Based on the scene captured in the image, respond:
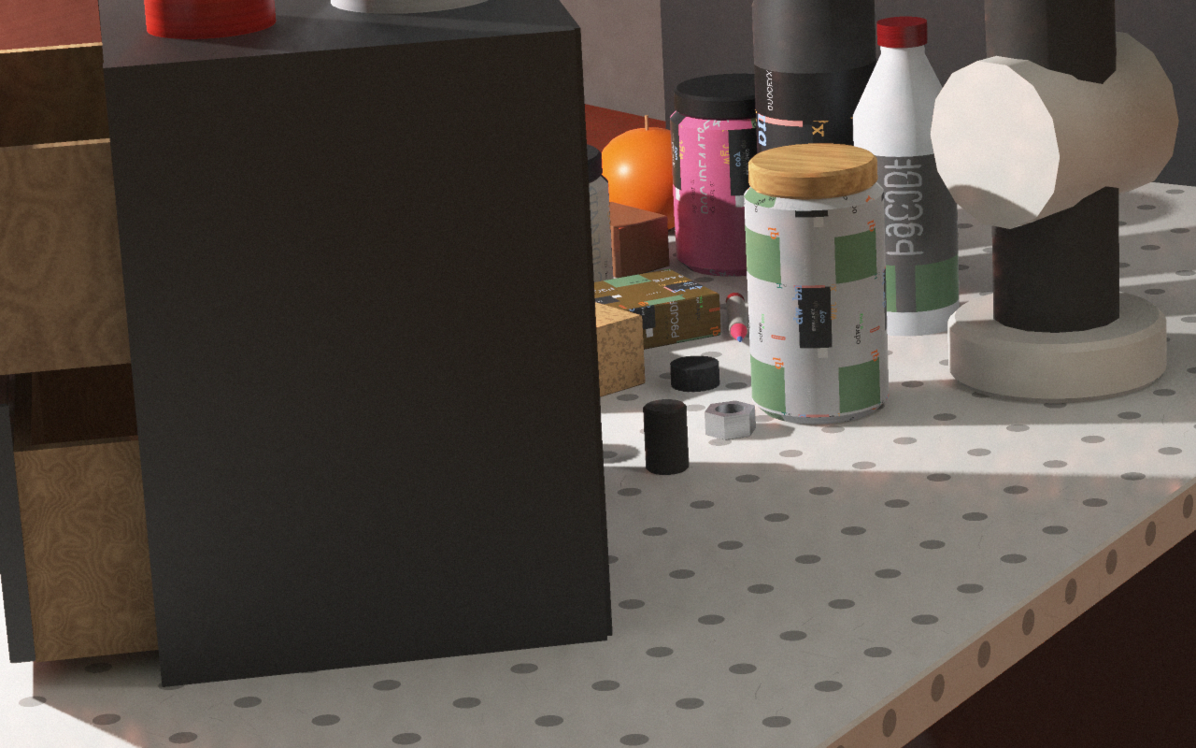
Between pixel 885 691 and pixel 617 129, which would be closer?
pixel 885 691

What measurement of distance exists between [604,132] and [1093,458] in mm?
4236

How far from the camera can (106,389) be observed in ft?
5.941

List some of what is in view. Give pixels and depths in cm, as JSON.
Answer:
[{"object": "bottle", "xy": [910, 181], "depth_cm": 205.3}, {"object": "nut", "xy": [730, 420], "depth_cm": 190.9}]

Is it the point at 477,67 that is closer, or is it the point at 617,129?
the point at 477,67

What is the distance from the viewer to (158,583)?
1.592 metres

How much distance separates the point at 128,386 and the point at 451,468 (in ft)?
0.925

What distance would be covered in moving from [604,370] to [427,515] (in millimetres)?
406

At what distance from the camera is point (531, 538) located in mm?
1614

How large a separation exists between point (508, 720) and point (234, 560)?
0.502 ft

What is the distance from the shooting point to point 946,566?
1.707 meters

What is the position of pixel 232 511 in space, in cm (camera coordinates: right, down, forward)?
(-16.9, 6.4, 158.8)

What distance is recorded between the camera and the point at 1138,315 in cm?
197.9

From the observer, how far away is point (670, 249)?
2.300 m

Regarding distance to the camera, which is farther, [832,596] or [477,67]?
[832,596]

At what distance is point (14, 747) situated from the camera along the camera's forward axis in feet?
5.079

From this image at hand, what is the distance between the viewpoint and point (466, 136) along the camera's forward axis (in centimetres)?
155.3

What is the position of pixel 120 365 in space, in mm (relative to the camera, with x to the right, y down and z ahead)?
(-252, -5, 1808)
